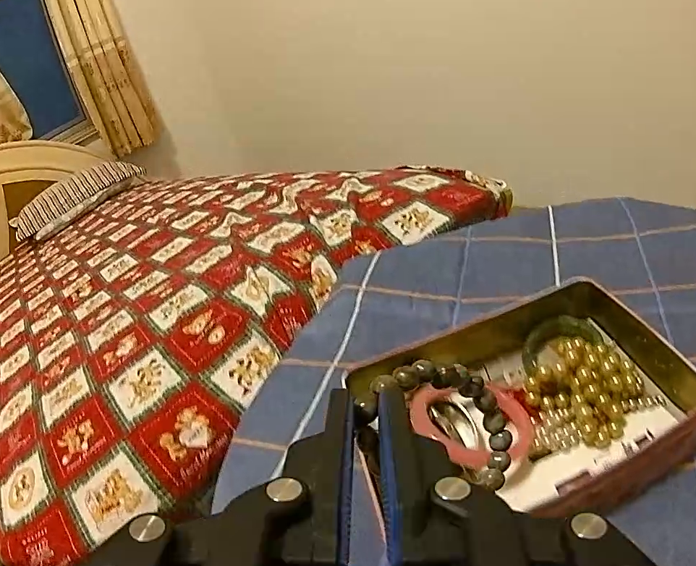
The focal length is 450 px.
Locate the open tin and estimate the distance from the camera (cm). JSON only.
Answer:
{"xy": [690, 375], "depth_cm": 20.1}

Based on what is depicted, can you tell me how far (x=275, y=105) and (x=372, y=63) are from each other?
66.2 centimetres

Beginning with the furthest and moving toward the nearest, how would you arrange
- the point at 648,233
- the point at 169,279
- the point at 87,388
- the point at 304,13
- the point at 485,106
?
1. the point at 304,13
2. the point at 485,106
3. the point at 169,279
4. the point at 87,388
5. the point at 648,233

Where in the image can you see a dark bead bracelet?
[488, 407]

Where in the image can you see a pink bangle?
[468,455]

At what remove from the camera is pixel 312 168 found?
2199 millimetres

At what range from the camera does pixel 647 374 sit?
0.838 ft

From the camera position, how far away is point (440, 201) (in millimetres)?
615

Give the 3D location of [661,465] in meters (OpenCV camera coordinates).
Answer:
(0.175, 0.102, 0.188)

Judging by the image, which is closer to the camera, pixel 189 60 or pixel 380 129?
pixel 380 129

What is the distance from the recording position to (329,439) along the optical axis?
9.5 centimetres

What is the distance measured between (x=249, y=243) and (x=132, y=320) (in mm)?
207

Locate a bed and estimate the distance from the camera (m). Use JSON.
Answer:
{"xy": [82, 367], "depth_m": 0.498}

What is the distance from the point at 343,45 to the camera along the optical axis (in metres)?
1.622

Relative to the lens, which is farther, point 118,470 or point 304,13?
point 304,13

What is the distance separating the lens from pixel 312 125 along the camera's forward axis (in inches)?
78.85

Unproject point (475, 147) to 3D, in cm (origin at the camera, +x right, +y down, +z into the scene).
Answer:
(46.9, -50.3, 154.5)

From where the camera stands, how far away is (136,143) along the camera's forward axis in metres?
1.995

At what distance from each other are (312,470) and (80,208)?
1.895 meters

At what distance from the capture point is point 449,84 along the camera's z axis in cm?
145.5

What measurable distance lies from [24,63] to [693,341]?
257.6cm
